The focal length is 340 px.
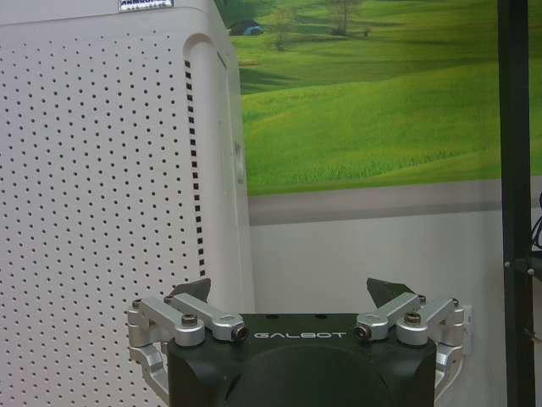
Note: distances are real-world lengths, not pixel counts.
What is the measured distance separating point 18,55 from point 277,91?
599 mm

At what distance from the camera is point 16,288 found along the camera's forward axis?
16.37 inches

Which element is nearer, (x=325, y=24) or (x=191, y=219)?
(x=191, y=219)

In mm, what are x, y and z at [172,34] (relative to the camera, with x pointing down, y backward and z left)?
(-195, -373, 112)

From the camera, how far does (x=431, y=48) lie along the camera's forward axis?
2.788ft

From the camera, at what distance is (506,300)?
79.6 centimetres

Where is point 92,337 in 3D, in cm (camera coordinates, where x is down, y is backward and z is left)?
(16.2, -41.5, 22.4)

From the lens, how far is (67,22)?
379 mm

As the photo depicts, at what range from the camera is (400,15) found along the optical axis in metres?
0.845

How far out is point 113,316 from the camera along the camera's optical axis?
411 mm

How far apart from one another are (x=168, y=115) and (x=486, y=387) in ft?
3.588

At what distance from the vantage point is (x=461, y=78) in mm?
854

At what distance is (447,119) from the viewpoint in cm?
86.7

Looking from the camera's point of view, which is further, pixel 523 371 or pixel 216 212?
pixel 523 371

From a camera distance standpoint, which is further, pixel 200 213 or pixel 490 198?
pixel 490 198

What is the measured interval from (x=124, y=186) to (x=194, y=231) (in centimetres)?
9.8

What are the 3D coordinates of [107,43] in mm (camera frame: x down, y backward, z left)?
(-187, -378, 187)

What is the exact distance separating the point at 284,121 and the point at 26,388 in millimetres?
741

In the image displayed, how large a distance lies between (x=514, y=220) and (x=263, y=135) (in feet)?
2.084

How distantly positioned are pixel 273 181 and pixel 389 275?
41.3 centimetres

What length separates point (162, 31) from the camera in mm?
374
